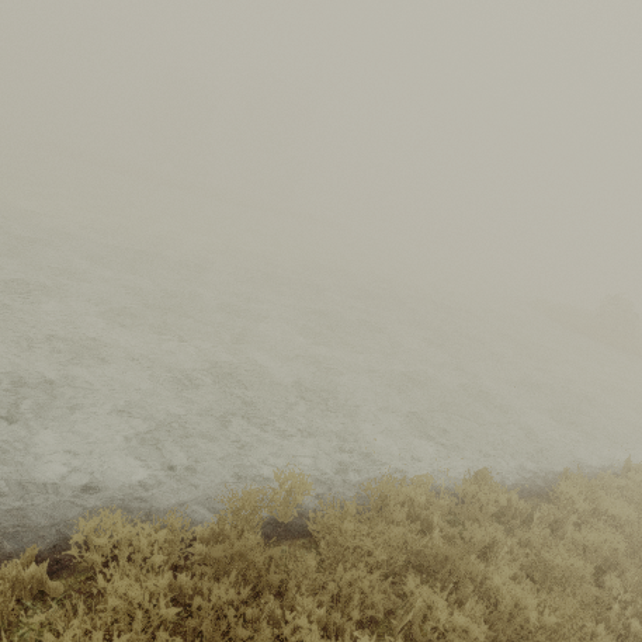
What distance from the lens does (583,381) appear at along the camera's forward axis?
1693 centimetres

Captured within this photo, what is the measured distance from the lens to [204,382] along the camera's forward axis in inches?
329

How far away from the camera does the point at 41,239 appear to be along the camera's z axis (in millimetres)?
14935

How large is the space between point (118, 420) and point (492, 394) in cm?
977

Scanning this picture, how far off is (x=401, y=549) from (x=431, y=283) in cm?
3031

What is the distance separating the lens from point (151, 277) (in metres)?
14.3

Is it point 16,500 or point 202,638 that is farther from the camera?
point 16,500

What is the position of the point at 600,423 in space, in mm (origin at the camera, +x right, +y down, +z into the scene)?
(7881, 2928, 12564)

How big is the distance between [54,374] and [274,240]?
2614cm

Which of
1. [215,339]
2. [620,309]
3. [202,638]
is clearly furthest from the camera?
[620,309]

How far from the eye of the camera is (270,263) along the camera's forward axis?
74.1 ft

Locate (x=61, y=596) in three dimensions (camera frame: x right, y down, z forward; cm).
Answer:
(-218, 231, 356)

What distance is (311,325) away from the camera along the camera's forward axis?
14050 mm

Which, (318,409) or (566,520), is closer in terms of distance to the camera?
(566,520)

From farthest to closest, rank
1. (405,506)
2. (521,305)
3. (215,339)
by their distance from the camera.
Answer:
(521,305), (215,339), (405,506)

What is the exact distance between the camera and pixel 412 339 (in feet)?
51.7

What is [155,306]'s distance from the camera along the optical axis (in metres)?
11.7

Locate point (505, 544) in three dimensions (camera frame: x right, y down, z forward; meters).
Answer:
(2.33, 2.84, 5.50)

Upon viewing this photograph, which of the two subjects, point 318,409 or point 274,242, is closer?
point 318,409

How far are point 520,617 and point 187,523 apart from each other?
11.0ft

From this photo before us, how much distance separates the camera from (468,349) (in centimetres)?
1664

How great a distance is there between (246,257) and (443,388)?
44.4 ft
